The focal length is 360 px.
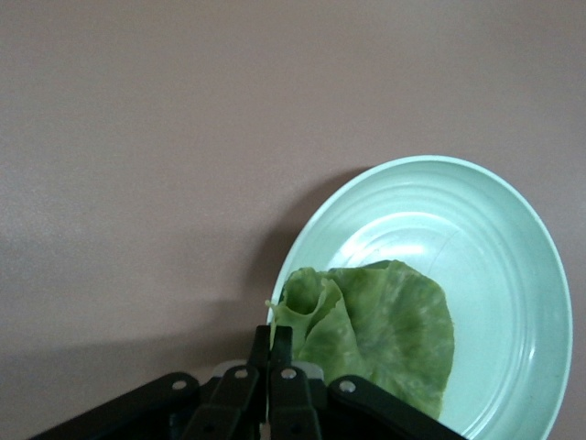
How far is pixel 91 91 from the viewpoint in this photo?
16.9 centimetres

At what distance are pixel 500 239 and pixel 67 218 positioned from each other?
24.2cm

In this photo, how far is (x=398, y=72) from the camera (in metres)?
0.223

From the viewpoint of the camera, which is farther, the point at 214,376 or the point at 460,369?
the point at 460,369

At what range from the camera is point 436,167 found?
0.197 m

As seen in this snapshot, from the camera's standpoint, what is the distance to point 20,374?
6.08 inches

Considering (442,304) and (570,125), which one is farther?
(570,125)

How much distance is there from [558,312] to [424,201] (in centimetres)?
11.2

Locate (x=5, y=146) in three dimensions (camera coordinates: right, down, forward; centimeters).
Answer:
(-13.0, -3.5, 15.7)

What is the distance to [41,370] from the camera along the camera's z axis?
157mm

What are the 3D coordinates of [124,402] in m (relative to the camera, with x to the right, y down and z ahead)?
(-0.049, 0.051, 0.101)

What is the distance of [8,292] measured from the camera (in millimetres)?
155

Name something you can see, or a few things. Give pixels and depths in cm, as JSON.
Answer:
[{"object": "mint plate", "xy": [513, 274], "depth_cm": 22.5}]

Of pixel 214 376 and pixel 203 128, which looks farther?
pixel 203 128

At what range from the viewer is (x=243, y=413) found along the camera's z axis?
9.4 centimetres

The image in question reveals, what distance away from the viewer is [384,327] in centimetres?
19.6

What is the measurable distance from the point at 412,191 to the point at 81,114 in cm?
17.6

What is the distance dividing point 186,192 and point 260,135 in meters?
0.050
